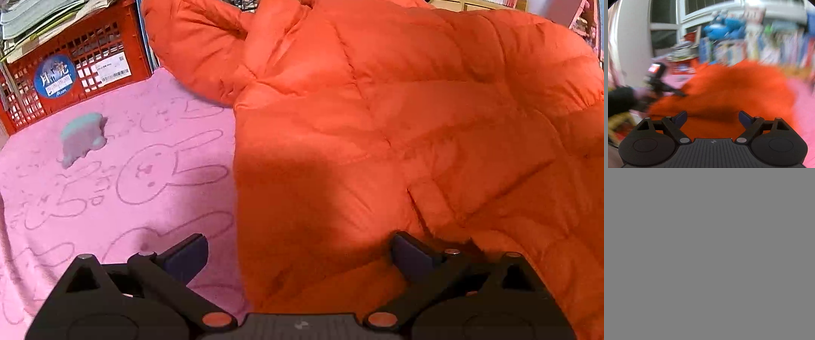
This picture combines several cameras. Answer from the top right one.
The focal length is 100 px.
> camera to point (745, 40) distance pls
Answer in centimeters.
approximately 55.9 centimeters
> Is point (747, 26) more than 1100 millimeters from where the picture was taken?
no
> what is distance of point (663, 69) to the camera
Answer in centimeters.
approximately 27.7 centimeters
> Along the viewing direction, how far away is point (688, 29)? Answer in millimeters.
approximately 899 millimeters
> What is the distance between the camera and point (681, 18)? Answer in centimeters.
approximately 82.7 centimeters
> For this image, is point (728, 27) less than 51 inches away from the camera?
yes
